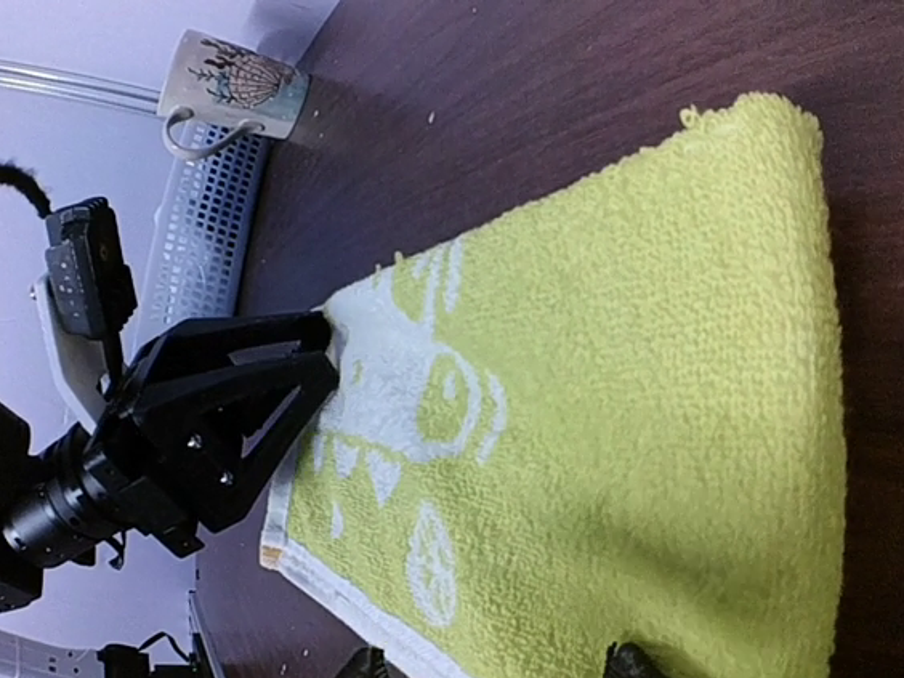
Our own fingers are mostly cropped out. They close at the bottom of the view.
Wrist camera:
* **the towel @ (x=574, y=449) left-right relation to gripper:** right
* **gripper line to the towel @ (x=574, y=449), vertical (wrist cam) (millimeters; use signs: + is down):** -28
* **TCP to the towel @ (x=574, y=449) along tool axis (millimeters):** 36
